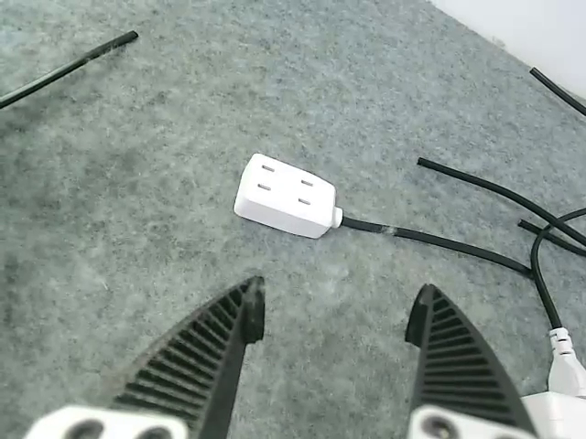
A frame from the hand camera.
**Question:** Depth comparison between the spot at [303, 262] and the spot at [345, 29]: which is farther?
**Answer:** spot at [345, 29]

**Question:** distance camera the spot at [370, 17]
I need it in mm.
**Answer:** 349

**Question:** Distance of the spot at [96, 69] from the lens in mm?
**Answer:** 241

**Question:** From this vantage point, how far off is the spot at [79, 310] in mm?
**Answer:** 176

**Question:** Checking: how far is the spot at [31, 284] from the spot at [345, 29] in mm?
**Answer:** 280

